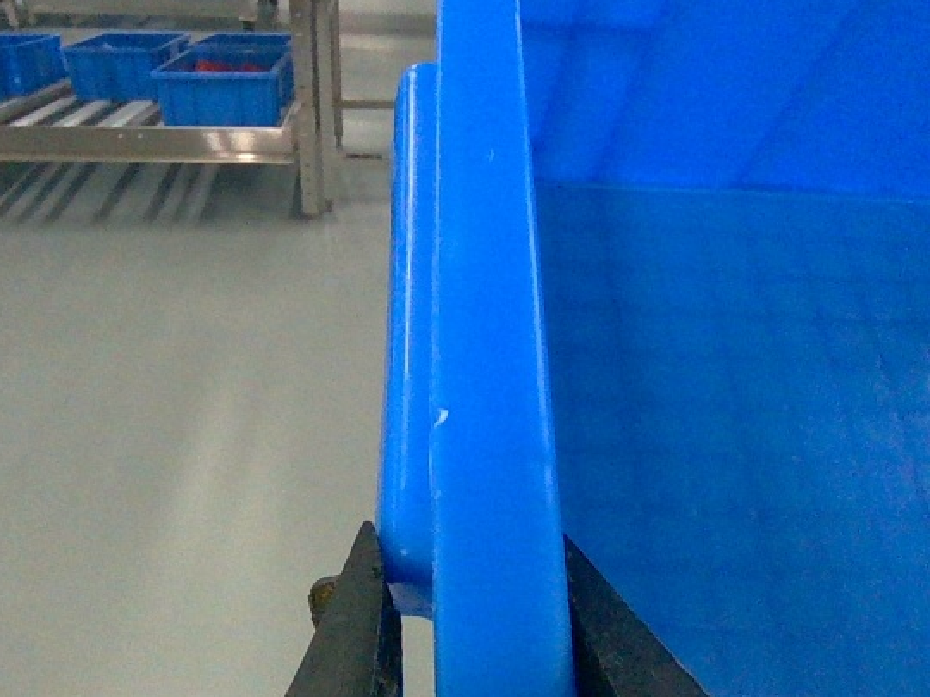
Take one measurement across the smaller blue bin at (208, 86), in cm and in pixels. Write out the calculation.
Real size ≈ 32.6 cm
Endpoints: (159, 86), (286, 86)
Apparent size = 286 − 159 = 127 px
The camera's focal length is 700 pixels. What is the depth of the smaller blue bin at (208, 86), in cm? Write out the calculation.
Distance from the camera = focal length × real size / apparent size = 700 × 32.6 / 127 = 179.7 cm
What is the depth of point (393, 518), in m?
0.09
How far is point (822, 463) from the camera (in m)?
0.26
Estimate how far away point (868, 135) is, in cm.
27.6
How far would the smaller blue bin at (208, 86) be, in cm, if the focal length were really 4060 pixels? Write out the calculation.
Distance from the camera = focal length × real size / apparent size = 4060 × 32.6 / 127 = 1042.2 cm
